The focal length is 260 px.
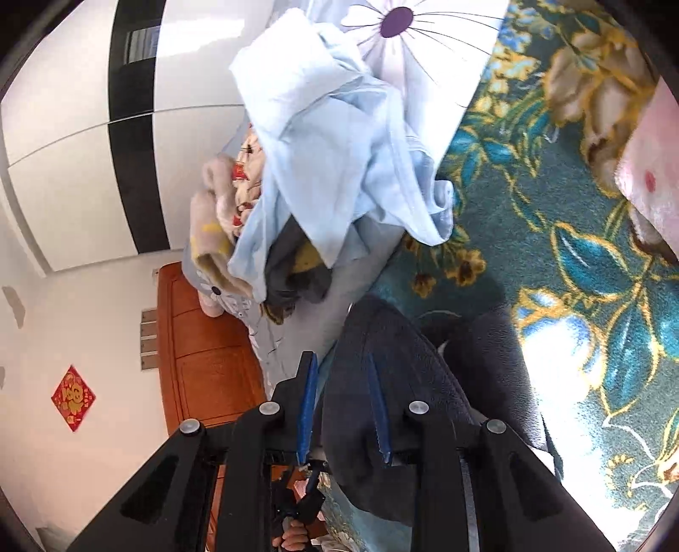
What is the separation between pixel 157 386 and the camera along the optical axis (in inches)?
44.95

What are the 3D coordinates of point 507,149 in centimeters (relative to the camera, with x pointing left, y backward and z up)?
(-11.7, -13.3, 9.9)

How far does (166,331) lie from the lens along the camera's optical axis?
1232mm

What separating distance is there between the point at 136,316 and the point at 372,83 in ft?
5.985

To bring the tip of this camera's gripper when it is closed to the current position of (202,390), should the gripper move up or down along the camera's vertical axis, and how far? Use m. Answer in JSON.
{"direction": "down", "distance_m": 0.448}

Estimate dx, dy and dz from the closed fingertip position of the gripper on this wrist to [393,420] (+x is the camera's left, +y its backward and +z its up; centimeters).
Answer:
(-1.7, 5.0, -0.7)

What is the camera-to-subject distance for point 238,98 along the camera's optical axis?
102.4 cm

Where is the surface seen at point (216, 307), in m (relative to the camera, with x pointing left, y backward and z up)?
(0.617, -1.218, -0.081)

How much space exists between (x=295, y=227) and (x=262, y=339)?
0.663 meters

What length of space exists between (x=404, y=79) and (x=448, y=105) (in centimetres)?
3.9

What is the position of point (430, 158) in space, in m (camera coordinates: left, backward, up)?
(-0.069, -0.168, 0.099)

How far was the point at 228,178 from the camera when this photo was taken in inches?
12.92

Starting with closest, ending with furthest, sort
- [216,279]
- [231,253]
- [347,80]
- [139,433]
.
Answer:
1. [347,80]
2. [231,253]
3. [216,279]
4. [139,433]

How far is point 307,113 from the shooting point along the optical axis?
14.3 cm

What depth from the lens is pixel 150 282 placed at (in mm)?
1497

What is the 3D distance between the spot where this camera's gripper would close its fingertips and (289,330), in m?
0.482

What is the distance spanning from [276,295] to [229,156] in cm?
22.5

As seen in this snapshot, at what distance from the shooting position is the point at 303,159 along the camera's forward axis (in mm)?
174

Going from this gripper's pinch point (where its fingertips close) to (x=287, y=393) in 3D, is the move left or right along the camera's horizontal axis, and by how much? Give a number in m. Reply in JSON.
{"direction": "left", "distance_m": 0.020}

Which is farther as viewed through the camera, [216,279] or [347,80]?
[216,279]

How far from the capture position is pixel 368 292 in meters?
0.335

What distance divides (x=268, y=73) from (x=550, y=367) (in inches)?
11.43

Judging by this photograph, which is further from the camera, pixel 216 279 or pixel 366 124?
pixel 216 279

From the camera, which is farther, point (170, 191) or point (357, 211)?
point (170, 191)

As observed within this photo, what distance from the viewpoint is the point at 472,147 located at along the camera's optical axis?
0.159 meters

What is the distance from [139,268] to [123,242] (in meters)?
0.245

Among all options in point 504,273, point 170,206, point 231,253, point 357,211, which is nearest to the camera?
point 504,273
